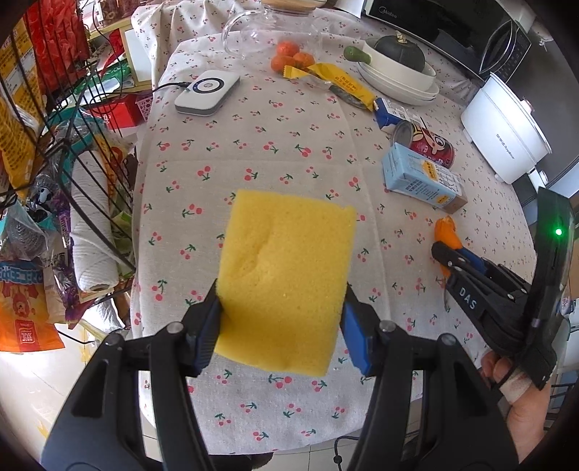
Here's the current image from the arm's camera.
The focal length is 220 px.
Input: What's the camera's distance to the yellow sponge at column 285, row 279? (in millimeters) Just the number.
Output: 97
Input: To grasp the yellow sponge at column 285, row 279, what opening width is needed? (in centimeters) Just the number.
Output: 5.9
